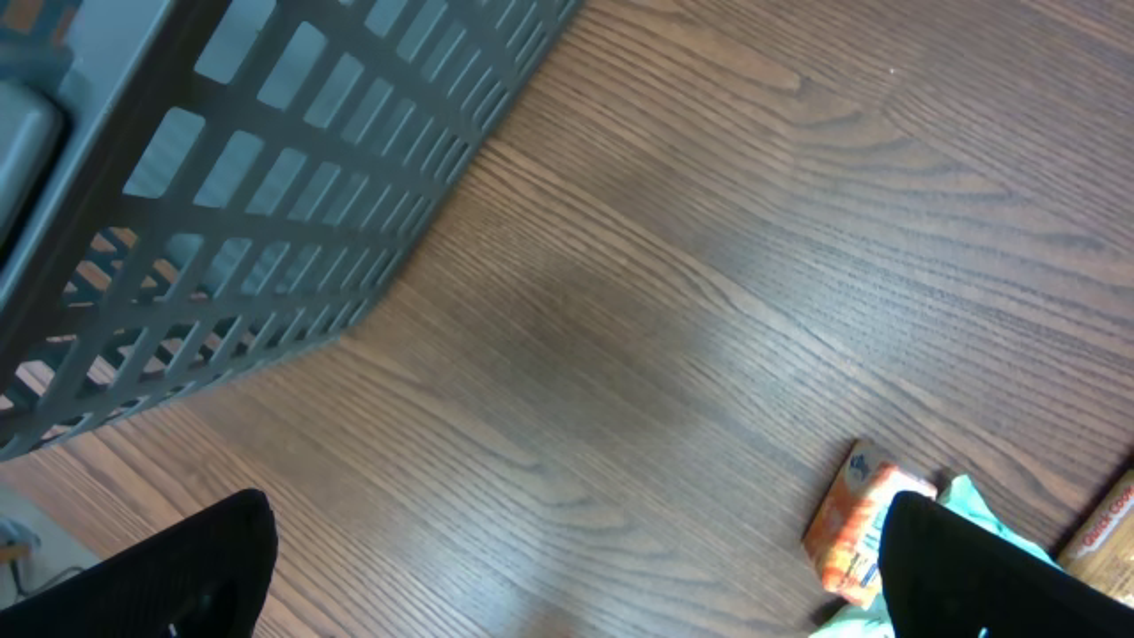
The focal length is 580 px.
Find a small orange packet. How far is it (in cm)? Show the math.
Pixel: (844, 532)
Edge pixels: (827, 588), (896, 467)
Apparent size = √((896 - 827)² + (588 - 467)²) = 139 px
Physical size ≈ 7.3 cm
Distance from the camera = focal length · physical size / apparent size = 580 · 7.3 / 139 = 30.5 cm
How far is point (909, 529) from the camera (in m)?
0.09
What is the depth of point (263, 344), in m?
0.27
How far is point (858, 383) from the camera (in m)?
0.34
